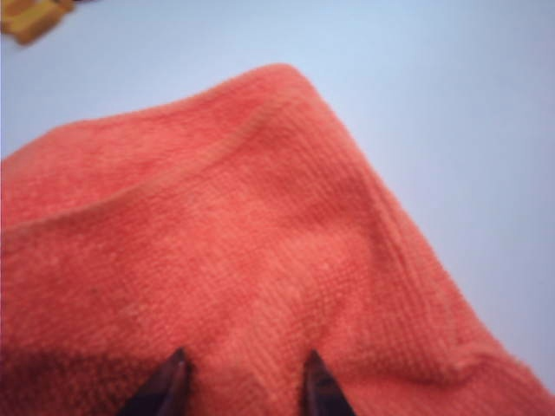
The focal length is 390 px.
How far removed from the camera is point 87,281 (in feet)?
0.375

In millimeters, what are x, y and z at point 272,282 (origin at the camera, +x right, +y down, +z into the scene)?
(-4, 22, 118)

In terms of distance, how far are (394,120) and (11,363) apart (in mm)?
145

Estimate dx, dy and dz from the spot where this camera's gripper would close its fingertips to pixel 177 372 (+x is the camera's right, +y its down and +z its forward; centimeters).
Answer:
(-1.5, -0.2, -0.8)

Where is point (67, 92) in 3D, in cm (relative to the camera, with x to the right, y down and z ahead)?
(-7.8, -4.2, 14.1)

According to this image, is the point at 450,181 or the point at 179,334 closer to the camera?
the point at 179,334

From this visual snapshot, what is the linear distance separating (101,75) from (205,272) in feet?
0.282

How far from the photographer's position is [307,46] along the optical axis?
0.165m

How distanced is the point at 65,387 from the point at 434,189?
5.08 inches

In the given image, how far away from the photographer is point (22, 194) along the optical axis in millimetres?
120

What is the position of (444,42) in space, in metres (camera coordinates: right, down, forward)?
(0.070, -0.073, 0.175)

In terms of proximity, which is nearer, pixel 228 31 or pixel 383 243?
pixel 383 243

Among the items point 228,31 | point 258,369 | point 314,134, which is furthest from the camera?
point 228,31

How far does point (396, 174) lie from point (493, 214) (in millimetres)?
36

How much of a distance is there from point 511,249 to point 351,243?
55 mm

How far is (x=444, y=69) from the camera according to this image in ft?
0.548

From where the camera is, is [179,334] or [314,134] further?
[314,134]

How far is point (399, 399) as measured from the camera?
0.106 metres

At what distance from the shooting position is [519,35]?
0.183 metres

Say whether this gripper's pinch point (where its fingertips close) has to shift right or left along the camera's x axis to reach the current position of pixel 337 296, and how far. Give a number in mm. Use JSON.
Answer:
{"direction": "right", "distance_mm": 25}

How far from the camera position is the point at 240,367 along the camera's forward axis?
10.6 centimetres

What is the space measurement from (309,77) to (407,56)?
0.046m

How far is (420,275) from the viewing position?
11.9 cm

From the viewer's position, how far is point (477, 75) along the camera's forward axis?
0.549ft

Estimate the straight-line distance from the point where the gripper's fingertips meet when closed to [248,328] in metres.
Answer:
0.017

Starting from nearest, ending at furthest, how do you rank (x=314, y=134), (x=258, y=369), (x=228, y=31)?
(x=258, y=369) < (x=314, y=134) < (x=228, y=31)
